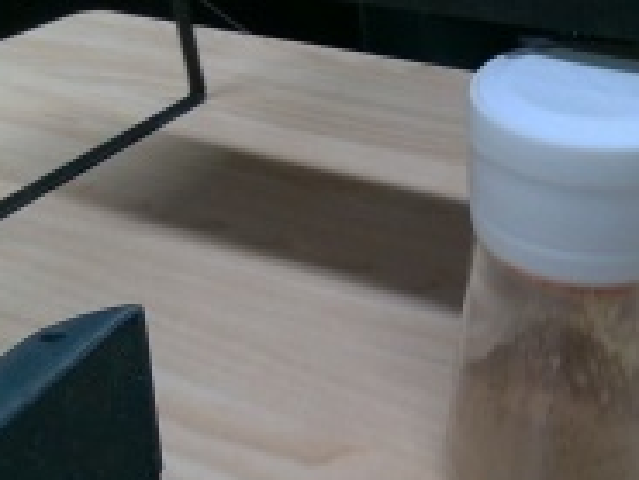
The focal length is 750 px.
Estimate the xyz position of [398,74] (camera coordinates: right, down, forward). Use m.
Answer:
(0.068, -0.137, 0.626)

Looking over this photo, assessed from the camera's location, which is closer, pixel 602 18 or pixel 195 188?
pixel 602 18

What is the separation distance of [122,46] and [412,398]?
51.9cm

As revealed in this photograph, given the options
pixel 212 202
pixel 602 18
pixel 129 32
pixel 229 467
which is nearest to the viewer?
pixel 602 18

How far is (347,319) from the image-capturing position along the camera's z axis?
373 mm

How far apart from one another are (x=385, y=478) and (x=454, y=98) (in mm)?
363

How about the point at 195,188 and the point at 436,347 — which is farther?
the point at 195,188

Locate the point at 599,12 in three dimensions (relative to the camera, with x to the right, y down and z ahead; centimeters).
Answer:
(7.4, -6.1, 19.3)

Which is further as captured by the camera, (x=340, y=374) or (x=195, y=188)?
(x=195, y=188)

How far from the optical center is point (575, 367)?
0.214 m

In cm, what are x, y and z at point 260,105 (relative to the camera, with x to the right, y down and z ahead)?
(-4.2, -10.2, 59.4)

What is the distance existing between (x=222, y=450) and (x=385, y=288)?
123 mm

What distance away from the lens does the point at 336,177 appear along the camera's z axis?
0.493m

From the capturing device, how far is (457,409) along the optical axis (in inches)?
10.27

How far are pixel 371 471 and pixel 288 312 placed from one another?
0.110 m

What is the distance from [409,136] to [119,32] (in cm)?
35.9

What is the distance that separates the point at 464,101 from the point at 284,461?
356 millimetres

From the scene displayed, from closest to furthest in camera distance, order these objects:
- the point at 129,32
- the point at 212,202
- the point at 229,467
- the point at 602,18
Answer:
the point at 602,18 → the point at 229,467 → the point at 212,202 → the point at 129,32

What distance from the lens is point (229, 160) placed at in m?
0.523

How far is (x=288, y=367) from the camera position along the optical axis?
0.349 meters

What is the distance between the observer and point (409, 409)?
0.319 meters

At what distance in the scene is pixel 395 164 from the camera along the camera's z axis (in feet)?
1.640

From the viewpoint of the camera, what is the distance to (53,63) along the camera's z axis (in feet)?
2.314
